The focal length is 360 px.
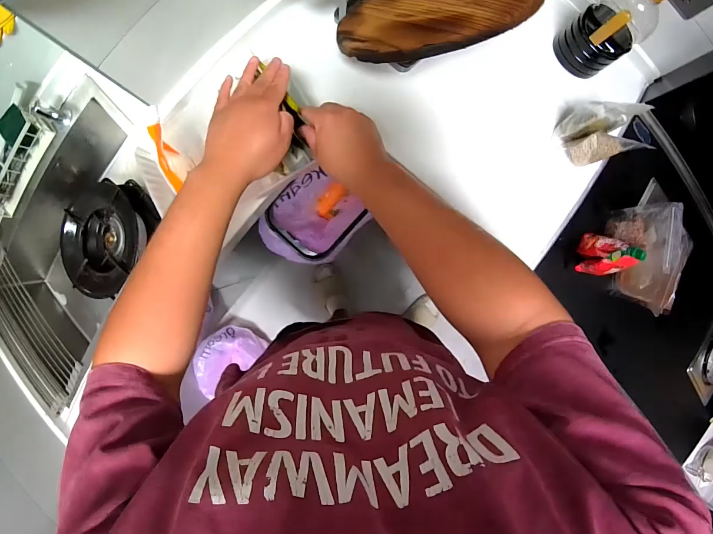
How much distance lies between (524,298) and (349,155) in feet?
0.731

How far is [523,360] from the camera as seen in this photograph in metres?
0.250

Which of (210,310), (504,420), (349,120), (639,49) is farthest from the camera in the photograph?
(210,310)

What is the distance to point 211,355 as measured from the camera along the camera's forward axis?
3.640 feet

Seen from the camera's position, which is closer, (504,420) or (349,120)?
(504,420)

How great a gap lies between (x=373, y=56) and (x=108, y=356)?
41.9cm

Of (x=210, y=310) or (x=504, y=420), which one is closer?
(x=504, y=420)

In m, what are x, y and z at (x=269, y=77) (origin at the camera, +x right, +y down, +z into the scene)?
(-0.097, -0.208, 0.353)

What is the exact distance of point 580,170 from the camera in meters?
0.552

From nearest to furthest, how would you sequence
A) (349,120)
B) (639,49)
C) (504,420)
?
(504,420), (349,120), (639,49)

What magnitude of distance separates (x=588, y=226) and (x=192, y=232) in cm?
62.2

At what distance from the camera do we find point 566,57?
1.700 ft

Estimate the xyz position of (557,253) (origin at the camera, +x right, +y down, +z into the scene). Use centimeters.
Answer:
(36.2, -2.2, 58.2)

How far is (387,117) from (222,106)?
0.930ft

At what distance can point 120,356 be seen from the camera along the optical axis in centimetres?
24.3

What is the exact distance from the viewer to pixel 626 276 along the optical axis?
20.47 inches

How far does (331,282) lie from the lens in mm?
1254

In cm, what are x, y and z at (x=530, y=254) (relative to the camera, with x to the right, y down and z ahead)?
(28.4, -1.9, 54.7)

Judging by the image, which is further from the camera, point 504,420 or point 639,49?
point 639,49

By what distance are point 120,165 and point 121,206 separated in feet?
0.587

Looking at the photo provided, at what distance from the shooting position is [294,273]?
122.8cm

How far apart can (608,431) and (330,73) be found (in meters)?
0.585

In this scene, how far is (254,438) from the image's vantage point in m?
0.219
